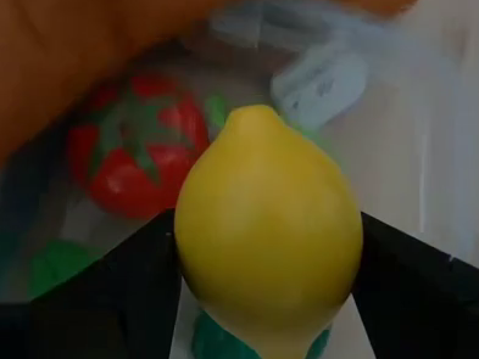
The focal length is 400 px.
With x counting up from the image's left edge, would assigning the red tomato at 133,153's x to the yellow lemon by mistake give an x that is too large or too small?
too small
From the camera's view, which side of the yellow lemon faces away from the red tomato at 133,153, left or right, so a sideways reach there won't hit the red tomato at 133,153?
right
If the yellow lemon were perfectly sharp in this shot, would any blur on the red tomato at 133,153 come from it being in front of the focus or behind the focus?
behind the focus
